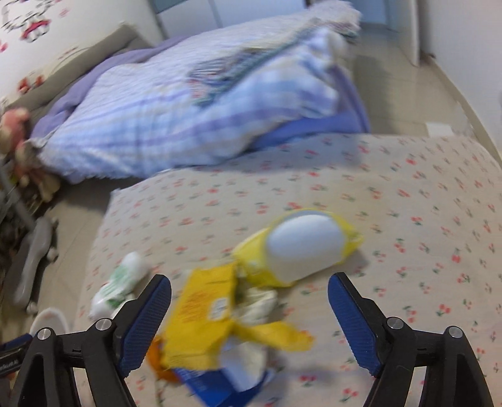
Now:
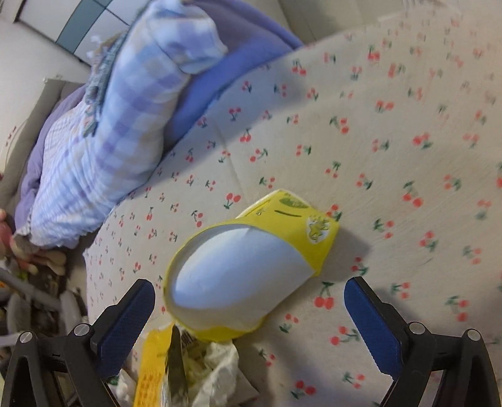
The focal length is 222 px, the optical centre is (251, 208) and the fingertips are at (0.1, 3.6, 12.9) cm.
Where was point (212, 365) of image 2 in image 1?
[252, 300]
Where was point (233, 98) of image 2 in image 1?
[314, 144]
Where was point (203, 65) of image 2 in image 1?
[314, 115]
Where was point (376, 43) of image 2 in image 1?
[416, 153]
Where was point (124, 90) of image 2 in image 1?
[258, 99]
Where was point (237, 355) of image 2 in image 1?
[276, 296]
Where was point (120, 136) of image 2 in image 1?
[232, 124]
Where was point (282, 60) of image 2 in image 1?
[355, 136]
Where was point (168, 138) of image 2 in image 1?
[253, 144]
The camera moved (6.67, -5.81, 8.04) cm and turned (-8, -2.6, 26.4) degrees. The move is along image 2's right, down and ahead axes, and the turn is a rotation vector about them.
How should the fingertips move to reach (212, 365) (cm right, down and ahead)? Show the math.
Match in image 1: (252, 300)
Lens distortion: too large to triangulate
Depth ≈ 12.1 cm
Right of the camera ≈ -2.6 cm
Down from the camera ≈ 10.6 cm
Offset = (right, down, depth) - fingertips = (-2.6, 10.6, 12.1) - (0.1, 3.6, 12.9) = (-2.7, 7.0, -0.8) cm
Is that point where the fingertips would close? no
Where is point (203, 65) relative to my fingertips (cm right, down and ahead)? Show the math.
Match in image 1: (314, 115)
Lens distortion: too large to triangulate
Depth ≈ 17.0 cm
Right of the camera ≈ -4.4 cm
Down from the camera ≈ -13.1 cm
Offset = (right, down, depth) - fingertips = (-4.4, -13.1, 17.0) - (0.1, 3.6, 12.9) = (-4.5, -16.7, 4.1) cm
Is that point where the fingertips would close? no
